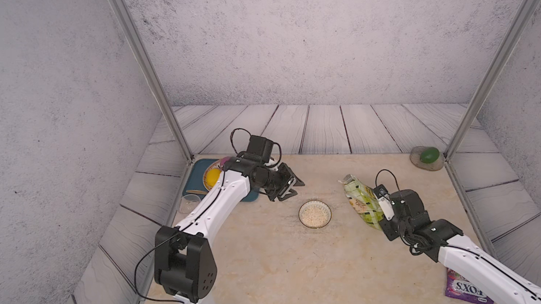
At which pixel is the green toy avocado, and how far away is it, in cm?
(428, 155), 117.1 cm
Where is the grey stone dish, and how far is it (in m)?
(415, 154), 1.220 m
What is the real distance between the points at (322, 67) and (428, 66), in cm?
36.8
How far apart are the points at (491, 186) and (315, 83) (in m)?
0.74
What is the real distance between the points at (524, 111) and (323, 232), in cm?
74.3
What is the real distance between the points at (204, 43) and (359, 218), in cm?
77.5
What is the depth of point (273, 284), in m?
0.87
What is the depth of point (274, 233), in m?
0.99
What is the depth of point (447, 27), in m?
0.87
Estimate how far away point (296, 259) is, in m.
0.92
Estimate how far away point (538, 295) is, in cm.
43.5
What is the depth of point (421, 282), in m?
0.87
